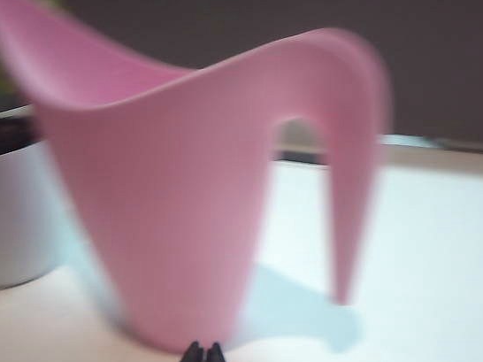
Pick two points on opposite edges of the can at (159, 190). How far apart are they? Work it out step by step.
Physical size ~ 19.5 cm
Endpoints: (142, 337), (174, 67)
Size in the image = sqrt((174 - 142)**2 + (337 - 67)**2) = 272 px
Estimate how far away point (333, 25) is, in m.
0.648
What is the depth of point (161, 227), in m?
0.221
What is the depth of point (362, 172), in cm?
20.5
